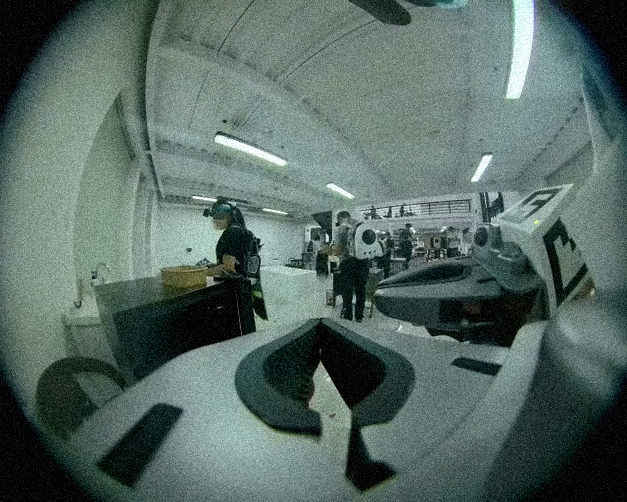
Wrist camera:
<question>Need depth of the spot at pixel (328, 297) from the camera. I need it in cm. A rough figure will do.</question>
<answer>275cm</answer>
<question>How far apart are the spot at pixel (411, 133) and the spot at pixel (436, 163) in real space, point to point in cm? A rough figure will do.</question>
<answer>115cm</answer>
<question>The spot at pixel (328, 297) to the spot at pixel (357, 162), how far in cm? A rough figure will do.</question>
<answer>253cm</answer>
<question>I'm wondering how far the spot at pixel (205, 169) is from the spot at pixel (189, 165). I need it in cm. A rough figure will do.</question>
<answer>34cm</answer>
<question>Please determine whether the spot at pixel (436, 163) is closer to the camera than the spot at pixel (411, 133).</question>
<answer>No</answer>
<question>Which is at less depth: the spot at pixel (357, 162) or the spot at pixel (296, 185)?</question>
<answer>The spot at pixel (357, 162)</answer>
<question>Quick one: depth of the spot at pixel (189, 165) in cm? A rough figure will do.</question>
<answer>219cm</answer>
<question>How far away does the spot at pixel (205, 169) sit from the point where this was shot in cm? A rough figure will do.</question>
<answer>247cm</answer>
